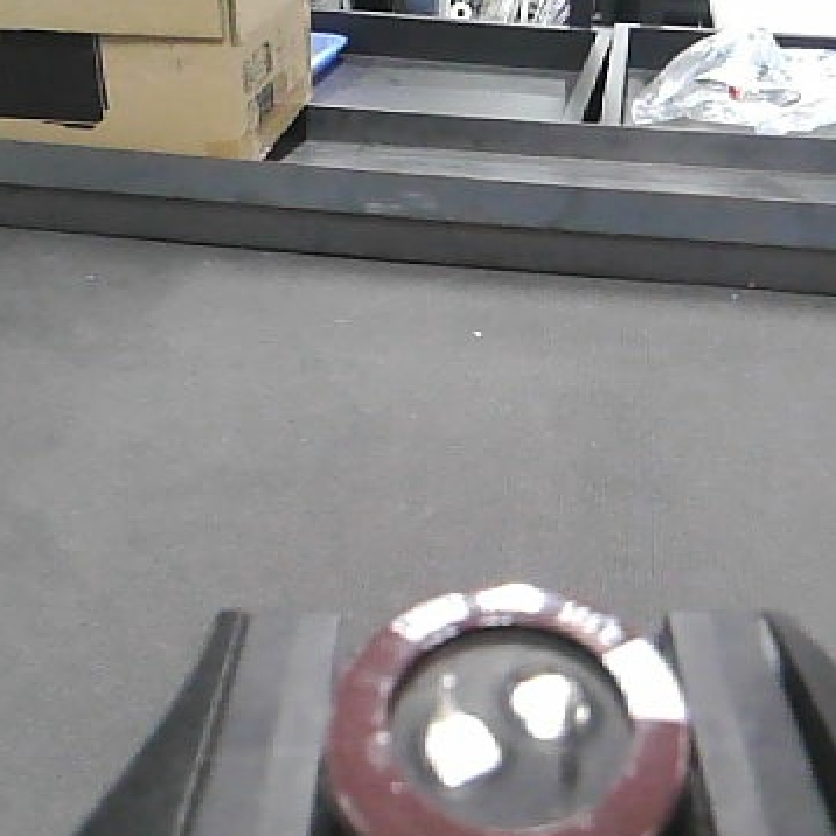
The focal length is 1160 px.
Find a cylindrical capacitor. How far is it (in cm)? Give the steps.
Position in the image: (510, 741)
Edges: (328, 782), (683, 782)
Apparent size = 683 − 328 = 355 px
True size ≈ 2.6 cm
Distance from the camera = focal length × true size / apparent size = 1160 × 2.6 / 355 = 8.5 cm
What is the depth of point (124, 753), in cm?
48.8
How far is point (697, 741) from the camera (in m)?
0.091
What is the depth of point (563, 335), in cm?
83.3
